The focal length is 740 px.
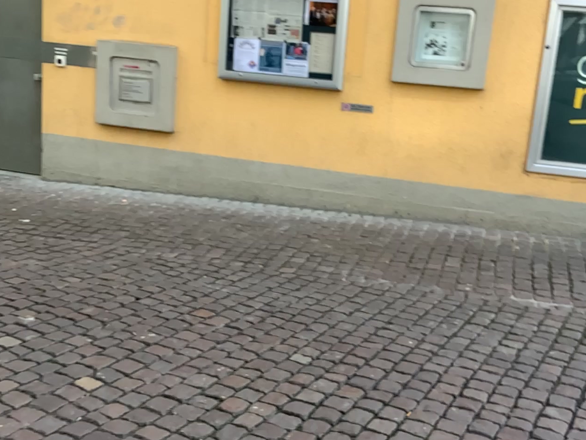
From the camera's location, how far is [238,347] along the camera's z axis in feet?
10.9

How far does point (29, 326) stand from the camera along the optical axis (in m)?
3.41

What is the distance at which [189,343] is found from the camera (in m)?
3.33

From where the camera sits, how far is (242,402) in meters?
2.81

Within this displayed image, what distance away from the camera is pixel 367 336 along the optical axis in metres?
3.48

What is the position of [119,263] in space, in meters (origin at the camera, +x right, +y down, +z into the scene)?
(-1.01, 0.25, 4.43)

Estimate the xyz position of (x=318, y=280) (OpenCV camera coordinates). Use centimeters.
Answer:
(15, 35, 427)

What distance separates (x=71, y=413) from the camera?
2678 mm

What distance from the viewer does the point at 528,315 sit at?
385cm

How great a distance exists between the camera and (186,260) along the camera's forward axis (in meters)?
4.56

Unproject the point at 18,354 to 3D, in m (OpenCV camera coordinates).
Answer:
(-1.12, 0.55, 3.12)

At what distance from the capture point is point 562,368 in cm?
322
